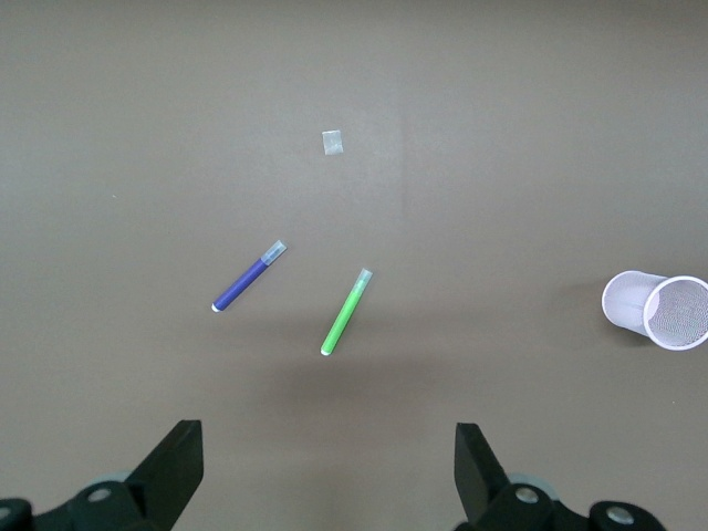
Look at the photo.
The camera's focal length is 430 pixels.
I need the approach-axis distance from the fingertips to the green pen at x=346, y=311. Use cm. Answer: 41.7
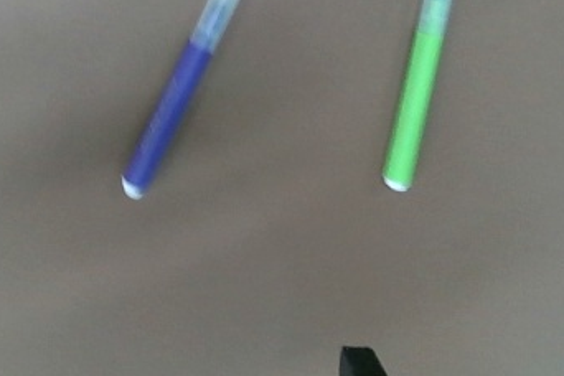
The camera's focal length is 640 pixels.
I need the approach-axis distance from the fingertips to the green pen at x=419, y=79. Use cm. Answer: 20.6
